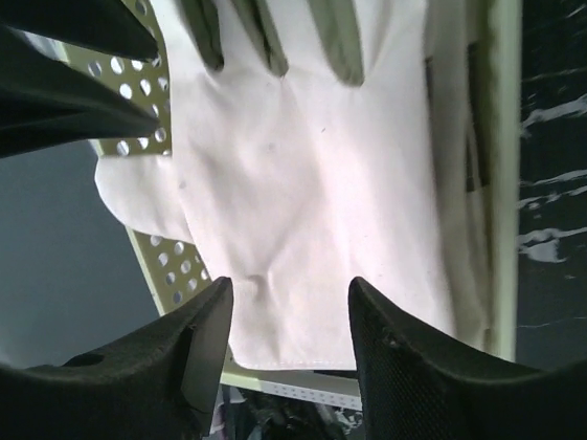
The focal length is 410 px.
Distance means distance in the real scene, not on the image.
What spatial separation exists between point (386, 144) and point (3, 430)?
172mm

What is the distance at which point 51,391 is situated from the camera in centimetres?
4.3

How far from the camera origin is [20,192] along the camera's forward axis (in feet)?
1.36

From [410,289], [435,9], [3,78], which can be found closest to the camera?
[3,78]

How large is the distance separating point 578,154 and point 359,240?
122mm

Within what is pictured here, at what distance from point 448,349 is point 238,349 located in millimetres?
186

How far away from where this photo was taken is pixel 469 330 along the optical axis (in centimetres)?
22.2

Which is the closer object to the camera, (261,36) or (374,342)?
(374,342)

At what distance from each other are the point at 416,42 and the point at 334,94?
41 mm

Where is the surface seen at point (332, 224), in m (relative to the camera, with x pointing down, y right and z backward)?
(0.003, 0.021, -0.220)

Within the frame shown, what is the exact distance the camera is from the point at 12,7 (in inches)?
5.87

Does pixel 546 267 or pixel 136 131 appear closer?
pixel 136 131

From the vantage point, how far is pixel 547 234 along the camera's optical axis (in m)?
0.23

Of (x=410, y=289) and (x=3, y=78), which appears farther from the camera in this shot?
(x=410, y=289)

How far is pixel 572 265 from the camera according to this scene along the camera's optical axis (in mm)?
235

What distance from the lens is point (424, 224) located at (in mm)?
192

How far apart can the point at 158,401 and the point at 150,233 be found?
0.18 metres

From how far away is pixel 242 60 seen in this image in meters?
0.20

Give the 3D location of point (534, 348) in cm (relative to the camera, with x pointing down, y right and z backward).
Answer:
(8.5, 16.0, -26.7)

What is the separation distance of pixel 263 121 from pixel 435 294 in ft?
0.40

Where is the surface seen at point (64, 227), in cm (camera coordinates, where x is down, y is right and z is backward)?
(0.8, -23.0, -41.0)

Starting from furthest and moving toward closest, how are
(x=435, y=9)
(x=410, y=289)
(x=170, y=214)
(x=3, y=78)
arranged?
(x=170, y=214)
(x=410, y=289)
(x=435, y=9)
(x=3, y=78)

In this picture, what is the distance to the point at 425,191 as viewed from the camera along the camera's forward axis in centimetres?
18.7
